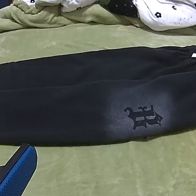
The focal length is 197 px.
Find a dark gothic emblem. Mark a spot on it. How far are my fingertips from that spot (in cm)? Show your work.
Where the fingertips would meet: pixel (122, 144), depth ~ 12.9 cm
Dark gothic emblem: pixel (144, 117), depth ~ 37.9 cm
Ahead = object depth - fingertip depth = 37.9 - 12.9 = 25.0 cm
Right of the fingertips ~ 4.5 cm
Down from the fingertips ~ 1.7 cm
Distance = sqrt(ahead**2 + right**2 + down**2) = sqrt(25.0**2 + 4.5**2 + 1.7**2) = 25.5 cm
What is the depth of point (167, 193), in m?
0.271
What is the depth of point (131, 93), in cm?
41.6
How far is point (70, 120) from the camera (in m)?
0.368
